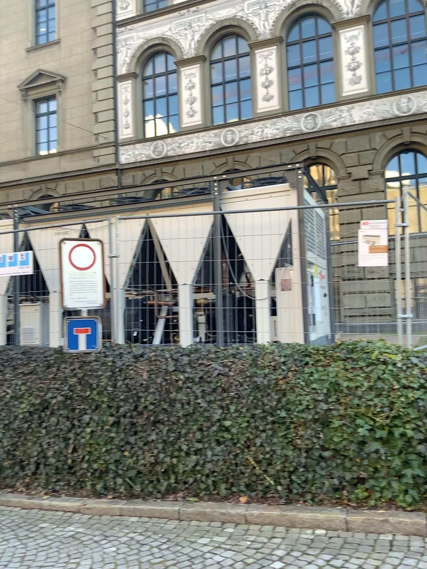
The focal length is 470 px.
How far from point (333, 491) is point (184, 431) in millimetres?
1442

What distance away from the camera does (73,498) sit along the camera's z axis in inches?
187

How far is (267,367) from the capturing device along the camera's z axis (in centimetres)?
443

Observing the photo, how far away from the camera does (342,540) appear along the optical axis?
11.5ft

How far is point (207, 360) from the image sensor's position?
4.71 meters

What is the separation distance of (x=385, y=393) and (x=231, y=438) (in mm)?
1425

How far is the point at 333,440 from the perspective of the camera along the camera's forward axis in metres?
3.99

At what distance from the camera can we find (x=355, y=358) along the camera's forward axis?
417 cm

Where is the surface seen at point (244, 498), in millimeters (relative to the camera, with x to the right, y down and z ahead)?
(290, 1986, 4270)

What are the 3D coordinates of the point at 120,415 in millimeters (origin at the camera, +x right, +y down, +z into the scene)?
(-948, 1409, 4844)

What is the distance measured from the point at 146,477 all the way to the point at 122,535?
31.7 inches

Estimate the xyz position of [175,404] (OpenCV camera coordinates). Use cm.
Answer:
(-36, 124, 464)

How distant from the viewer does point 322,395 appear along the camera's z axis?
4125mm

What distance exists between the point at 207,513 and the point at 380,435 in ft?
5.37

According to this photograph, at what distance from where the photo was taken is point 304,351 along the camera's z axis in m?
4.45

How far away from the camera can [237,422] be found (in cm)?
435
